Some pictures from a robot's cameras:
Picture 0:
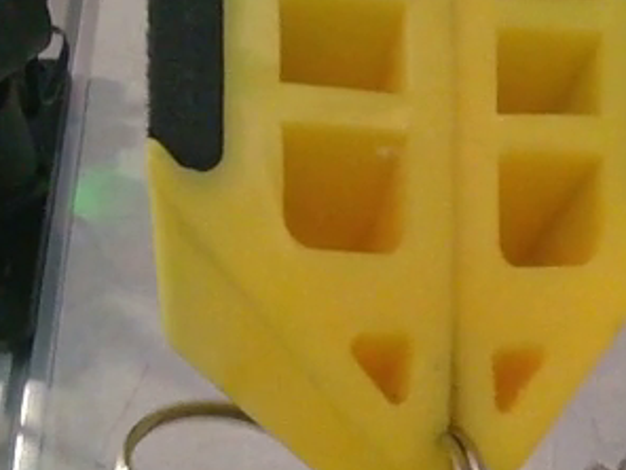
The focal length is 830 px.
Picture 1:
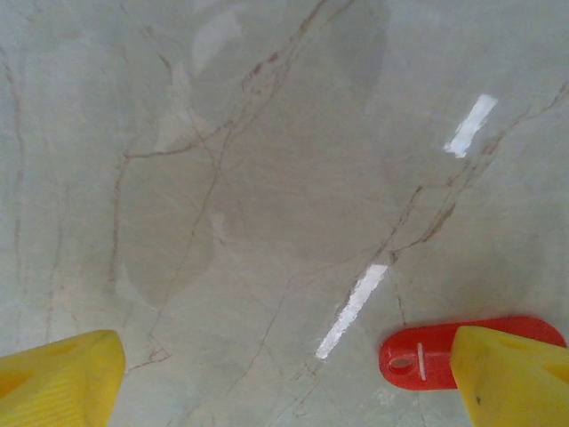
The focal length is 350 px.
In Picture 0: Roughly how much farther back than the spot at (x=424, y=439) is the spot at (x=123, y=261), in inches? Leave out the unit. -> 14.3
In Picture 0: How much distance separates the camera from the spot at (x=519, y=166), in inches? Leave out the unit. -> 2.9
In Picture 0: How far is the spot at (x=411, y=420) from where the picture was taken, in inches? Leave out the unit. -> 2.7
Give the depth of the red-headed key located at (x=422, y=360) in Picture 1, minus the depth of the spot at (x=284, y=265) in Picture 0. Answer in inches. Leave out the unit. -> 1.2
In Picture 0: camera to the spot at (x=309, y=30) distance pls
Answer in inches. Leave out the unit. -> 2.9
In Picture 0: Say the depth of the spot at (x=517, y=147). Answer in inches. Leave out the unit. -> 2.9
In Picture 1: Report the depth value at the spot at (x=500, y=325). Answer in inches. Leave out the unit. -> 3.7
